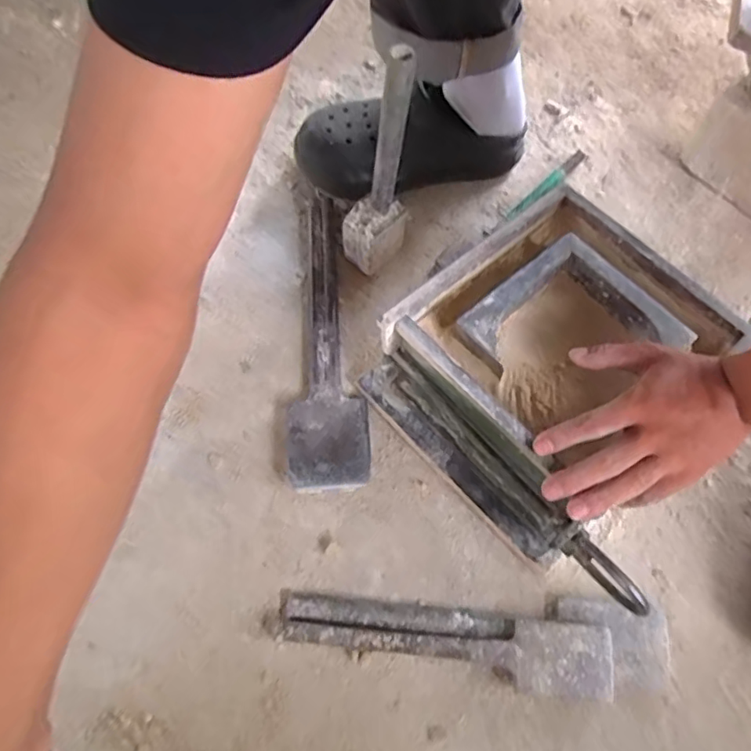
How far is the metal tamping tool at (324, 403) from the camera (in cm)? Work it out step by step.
Edge pixels: (324, 194), (322, 491)
Physical size parallel to the image plane ≈ 30.7 cm
Size in pixels = sqrt((324 - 322)^2 + (491 - 194)^2) = 297 px
Focal length ≈ 570 px
Depth = focal length * physical size / size in pixels = 570 * 30.7 / 297 = 58.9 cm
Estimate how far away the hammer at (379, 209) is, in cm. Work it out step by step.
Edge pixels: (413, 49), (359, 270)
Physical size parallel to the image plane ≈ 21.1 cm
Size in pixels = sqrt((413 - 359)^2 + (270 - 49)^2) = 228 px
Depth = focal length * physical size / size in pixels = 570 * 21.1 / 228 = 52.8 cm
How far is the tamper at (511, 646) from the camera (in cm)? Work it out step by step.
Edge pixels: (279, 637), (668, 644)
Physical size parallel to the image plane ≈ 33.0 cm
Size in pixels = sqrt((668 - 279)^2 + (644 - 637)^2) = 389 px
Depth = focal length * physical size / size in pixels = 570 * 33.0 / 389 = 48.4 cm
